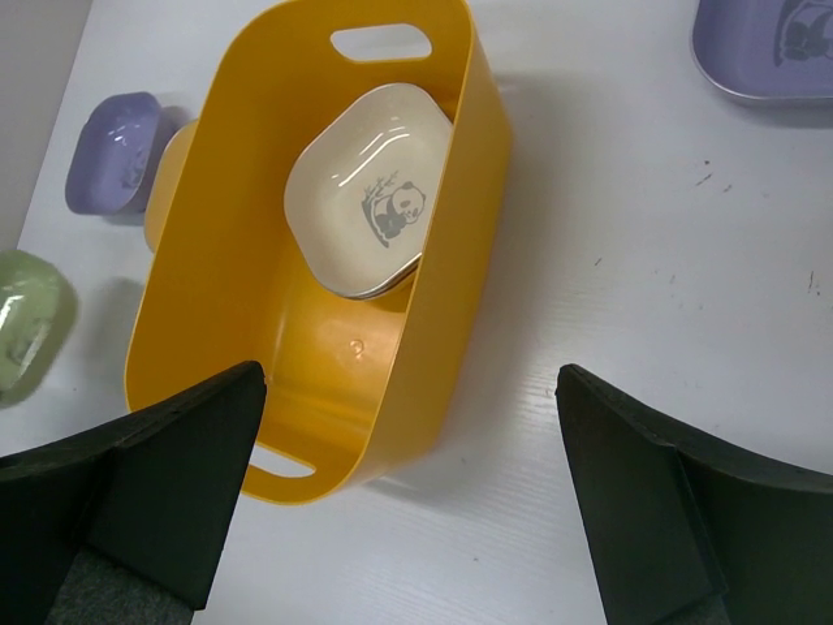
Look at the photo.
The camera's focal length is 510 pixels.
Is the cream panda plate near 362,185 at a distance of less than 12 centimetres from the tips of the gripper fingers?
No
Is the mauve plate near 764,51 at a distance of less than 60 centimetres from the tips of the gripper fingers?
Yes
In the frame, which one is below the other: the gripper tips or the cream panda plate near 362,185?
The gripper tips
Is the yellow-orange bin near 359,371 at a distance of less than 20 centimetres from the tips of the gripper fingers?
No
